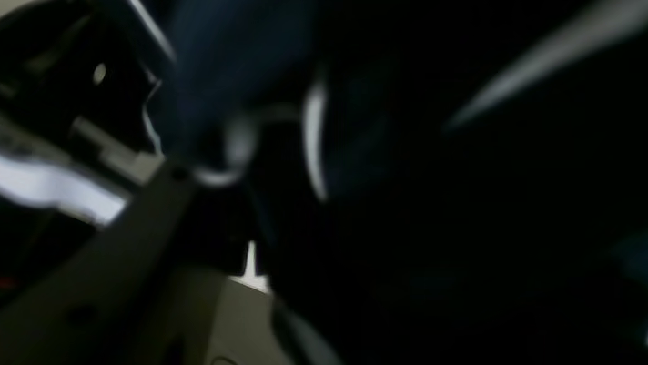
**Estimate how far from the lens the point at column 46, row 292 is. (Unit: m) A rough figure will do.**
0.06

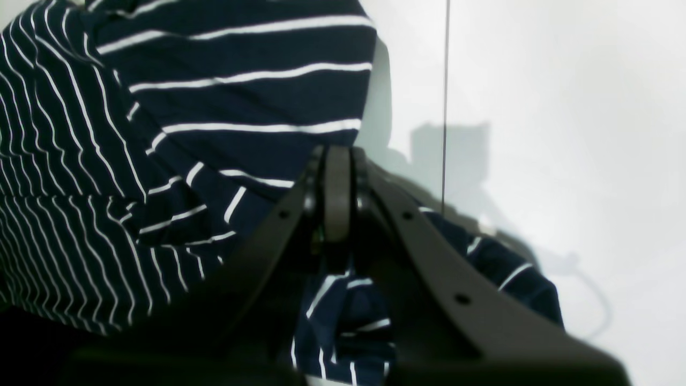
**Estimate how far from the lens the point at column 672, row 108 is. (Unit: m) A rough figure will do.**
0.13

